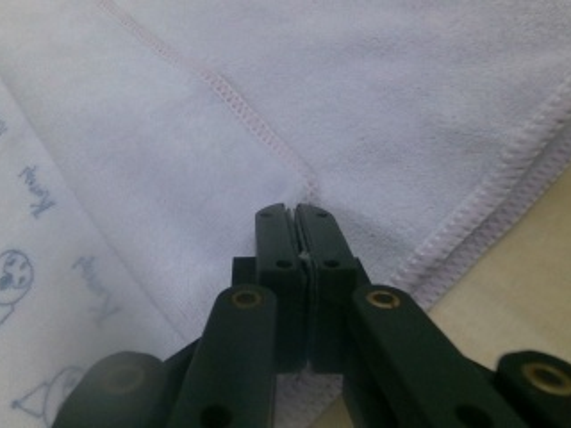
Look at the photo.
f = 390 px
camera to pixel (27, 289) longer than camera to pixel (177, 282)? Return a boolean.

True

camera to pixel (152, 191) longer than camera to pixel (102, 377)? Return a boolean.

True

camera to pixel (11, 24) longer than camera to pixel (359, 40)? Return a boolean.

True

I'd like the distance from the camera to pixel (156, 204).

140 mm.

